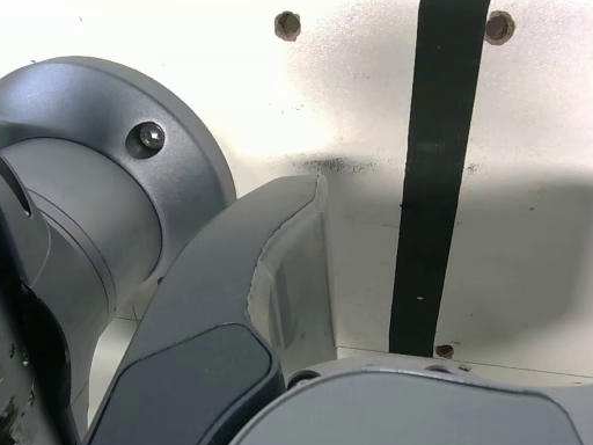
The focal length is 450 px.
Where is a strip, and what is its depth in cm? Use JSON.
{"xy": [452, 22], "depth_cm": 13.5}
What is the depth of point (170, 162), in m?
0.158
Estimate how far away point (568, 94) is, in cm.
14.0
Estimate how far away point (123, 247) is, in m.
0.146
